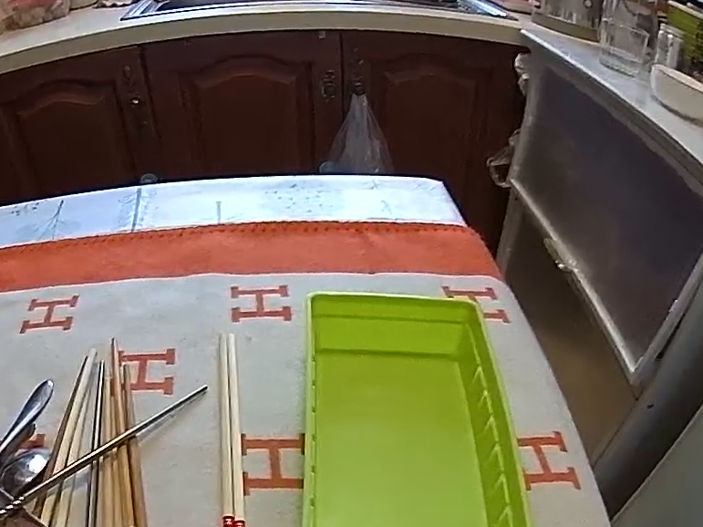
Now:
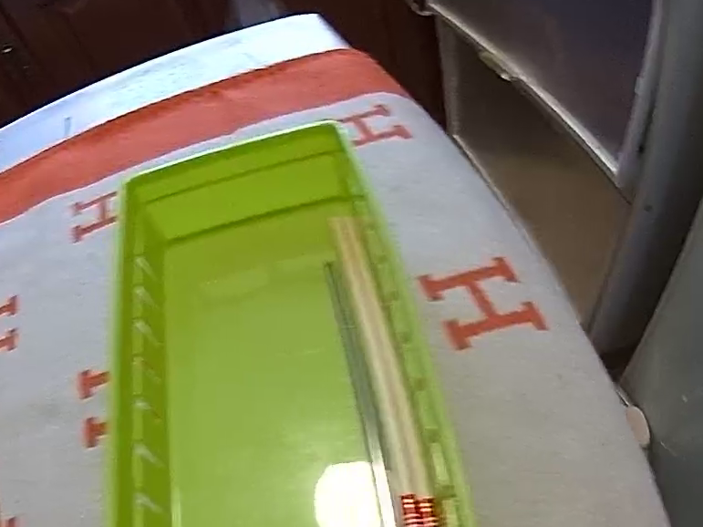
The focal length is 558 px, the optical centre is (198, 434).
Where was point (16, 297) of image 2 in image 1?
[174, 350]
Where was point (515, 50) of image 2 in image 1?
[575, 245]
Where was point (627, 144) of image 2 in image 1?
[649, 351]
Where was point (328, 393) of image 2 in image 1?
[434, 499]
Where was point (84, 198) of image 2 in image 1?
[241, 285]
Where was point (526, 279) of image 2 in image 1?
[571, 451]
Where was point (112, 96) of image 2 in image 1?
[261, 197]
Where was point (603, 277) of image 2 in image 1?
[595, 455]
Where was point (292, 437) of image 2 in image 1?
[406, 524]
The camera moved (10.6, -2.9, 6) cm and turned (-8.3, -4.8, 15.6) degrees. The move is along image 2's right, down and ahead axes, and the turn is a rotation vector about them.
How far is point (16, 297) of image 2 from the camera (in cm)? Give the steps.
Same point in image 1: (174, 350)
Lens distortion: too large to triangulate
Depth by eye ≈ 33.3 cm
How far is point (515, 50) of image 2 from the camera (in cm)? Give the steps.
Same point in image 1: (575, 245)
Lens distortion: too large to triangulate
Depth by eye ≈ 55.1 cm
